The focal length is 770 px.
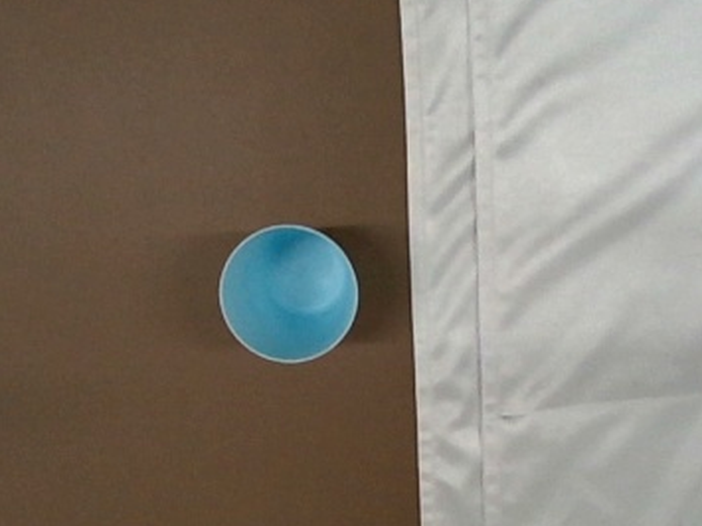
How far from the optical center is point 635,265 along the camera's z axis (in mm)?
491

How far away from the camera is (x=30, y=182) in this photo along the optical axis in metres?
0.511

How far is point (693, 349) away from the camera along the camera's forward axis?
494 mm

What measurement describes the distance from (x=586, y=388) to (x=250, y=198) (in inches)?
10.04

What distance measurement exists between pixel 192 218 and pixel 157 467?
0.175 metres

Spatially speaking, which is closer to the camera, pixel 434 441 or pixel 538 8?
pixel 538 8

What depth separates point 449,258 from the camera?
1.637 ft

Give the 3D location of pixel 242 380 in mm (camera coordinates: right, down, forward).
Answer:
(-73, 80, 518)

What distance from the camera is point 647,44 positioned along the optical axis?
0.474 metres

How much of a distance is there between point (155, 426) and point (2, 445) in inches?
4.30

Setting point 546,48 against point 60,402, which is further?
point 60,402

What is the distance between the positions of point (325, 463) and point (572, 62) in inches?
12.08

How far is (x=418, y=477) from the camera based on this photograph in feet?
1.697

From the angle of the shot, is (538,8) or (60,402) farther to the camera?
(60,402)

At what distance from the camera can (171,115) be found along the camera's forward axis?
0.501m

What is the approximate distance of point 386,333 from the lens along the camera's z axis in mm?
508

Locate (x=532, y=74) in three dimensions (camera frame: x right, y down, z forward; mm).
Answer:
(113, -116, 481)

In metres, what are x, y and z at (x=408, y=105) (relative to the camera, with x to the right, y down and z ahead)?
(0.037, -0.098, 0.490)

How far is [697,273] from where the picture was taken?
488mm

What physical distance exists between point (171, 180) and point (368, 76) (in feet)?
0.470

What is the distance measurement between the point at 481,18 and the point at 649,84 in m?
0.112
